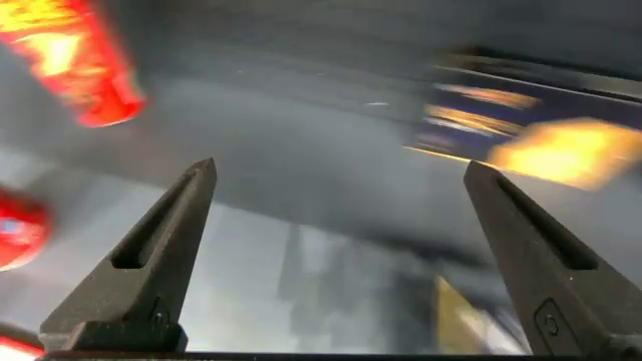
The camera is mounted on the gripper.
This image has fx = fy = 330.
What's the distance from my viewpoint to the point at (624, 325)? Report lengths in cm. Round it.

~6cm.

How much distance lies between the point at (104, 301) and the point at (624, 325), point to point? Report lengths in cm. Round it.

~11cm.

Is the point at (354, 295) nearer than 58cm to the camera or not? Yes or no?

Yes.

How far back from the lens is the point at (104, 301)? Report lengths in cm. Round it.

~7cm.

